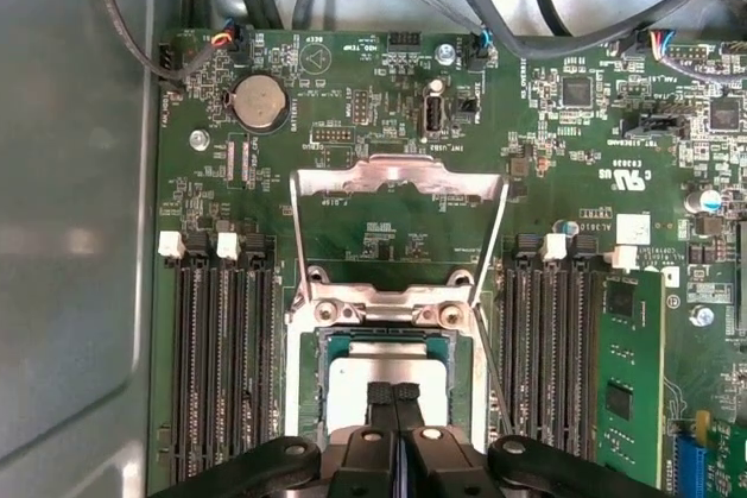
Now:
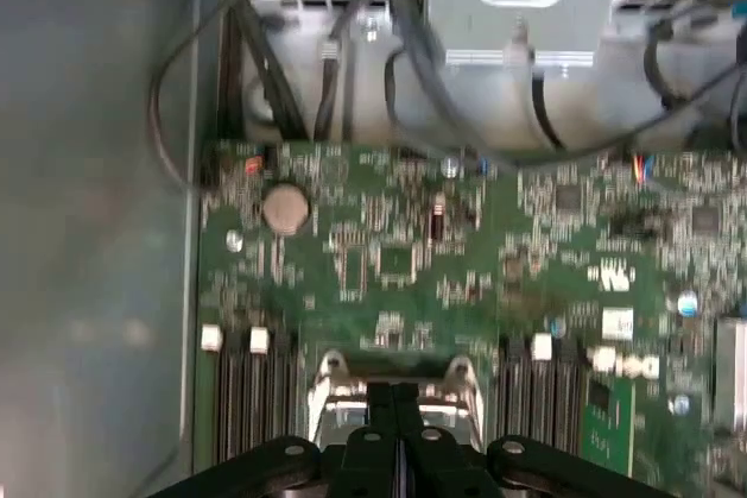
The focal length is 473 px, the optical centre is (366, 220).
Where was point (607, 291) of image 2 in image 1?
[621, 190]
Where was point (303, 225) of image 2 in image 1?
[280, 121]
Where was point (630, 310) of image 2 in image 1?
[646, 216]
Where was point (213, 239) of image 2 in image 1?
[174, 139]
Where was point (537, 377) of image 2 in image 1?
[547, 287]
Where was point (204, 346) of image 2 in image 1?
[162, 253]
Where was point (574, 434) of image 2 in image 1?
[589, 350]
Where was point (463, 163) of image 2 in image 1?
[460, 51]
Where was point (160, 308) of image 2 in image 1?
[109, 202]
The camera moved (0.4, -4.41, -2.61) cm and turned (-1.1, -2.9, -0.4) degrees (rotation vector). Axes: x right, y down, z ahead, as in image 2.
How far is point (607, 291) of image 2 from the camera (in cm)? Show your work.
Match in image 1: (621, 190)
Lens distortion: small
Corrected for the turn = (621, 190) rotated by (1.1, 2.9, 0.4) degrees = (653, 182)
Disparity in y = 182 - 291 = -109 px
Pixels from centre = 182 - 220 = -38 px
Depth = (focal length * move down - pixels from centre * move ahead) / disparity = (473 * (-4.41) - (-38) * (-2.61)) / (-109) = (-2085.93 - 99.18) / (-109) = -2185.11 / (-109) = 20.0 cm
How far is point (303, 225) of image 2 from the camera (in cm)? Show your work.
Match in image 1: (280, 121)
Lens distortion: small
Corrected for the turn = (280, 121) rotated by (1.1, 2.9, 0.4) degrees = (305, 112)
Disparity in y = 112 - 225 = -113 px
Pixels from centre = 112 - 220 = -108 px
Depth = (focal length * move down - pixels from centre * move ahead) / disparity = (473 * (-4.41) - (-108) * (-2.61)) / (-113) = (-2085.93 - 281.88) / (-113) = -2367.81 / (-113) = 21.0 cm
